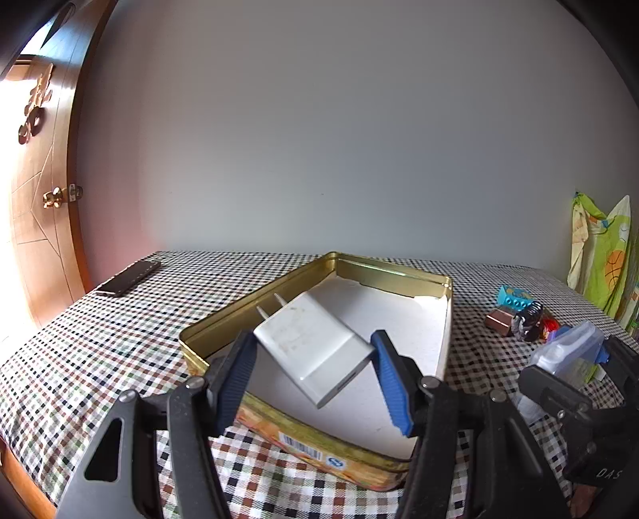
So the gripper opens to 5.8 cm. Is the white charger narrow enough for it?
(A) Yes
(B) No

(A) Yes

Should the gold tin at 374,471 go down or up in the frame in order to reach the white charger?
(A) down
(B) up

(B) up

